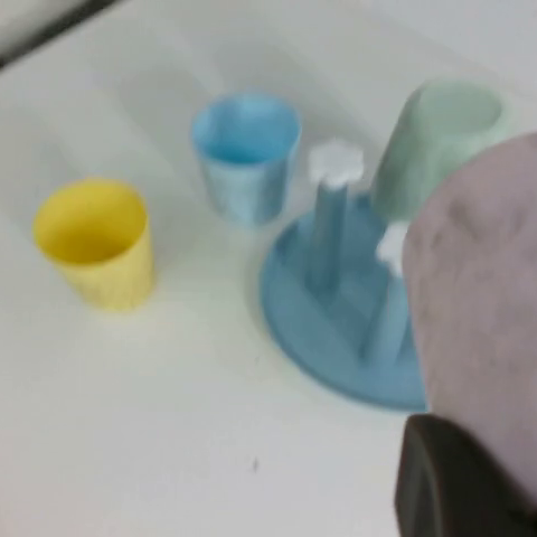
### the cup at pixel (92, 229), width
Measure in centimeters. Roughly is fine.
Around 10cm.

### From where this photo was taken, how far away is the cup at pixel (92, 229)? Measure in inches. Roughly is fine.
Around 20in.

